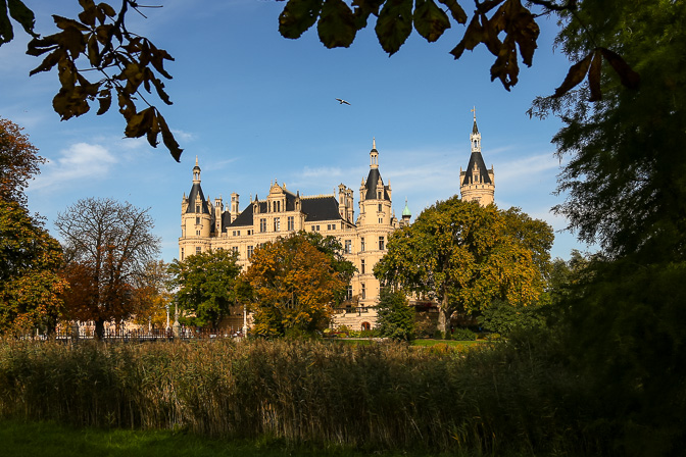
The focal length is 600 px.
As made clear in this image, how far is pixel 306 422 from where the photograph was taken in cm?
1067

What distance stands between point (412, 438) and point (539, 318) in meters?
26.6

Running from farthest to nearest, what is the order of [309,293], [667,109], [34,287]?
[309,293]
[34,287]
[667,109]

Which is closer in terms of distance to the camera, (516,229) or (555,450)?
(555,450)

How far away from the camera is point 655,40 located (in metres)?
7.79

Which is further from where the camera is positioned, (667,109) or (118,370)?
(118,370)

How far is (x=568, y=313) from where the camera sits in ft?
29.0

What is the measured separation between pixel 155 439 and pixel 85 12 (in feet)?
31.7

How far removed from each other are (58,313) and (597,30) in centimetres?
2272

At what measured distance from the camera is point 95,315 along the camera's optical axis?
32.2 m

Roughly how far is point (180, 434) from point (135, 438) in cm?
80

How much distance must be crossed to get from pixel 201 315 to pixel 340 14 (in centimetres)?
5339

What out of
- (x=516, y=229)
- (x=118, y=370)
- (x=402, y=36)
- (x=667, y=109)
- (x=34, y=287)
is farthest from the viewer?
(x=516, y=229)

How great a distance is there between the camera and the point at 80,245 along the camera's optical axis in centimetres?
3413

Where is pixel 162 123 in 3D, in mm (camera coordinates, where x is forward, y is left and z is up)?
(2702, 802, 466)

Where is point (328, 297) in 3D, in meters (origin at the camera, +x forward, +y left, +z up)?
(43.15, 1.05, -4.93)

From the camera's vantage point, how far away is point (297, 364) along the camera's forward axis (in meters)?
11.1

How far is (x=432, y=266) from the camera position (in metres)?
47.9

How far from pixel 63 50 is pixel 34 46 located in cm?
19

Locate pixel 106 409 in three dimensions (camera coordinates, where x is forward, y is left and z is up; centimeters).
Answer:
(1239, 480, -369)

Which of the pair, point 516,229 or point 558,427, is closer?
point 558,427

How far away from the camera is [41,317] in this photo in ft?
74.3

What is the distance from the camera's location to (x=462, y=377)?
9.90 metres
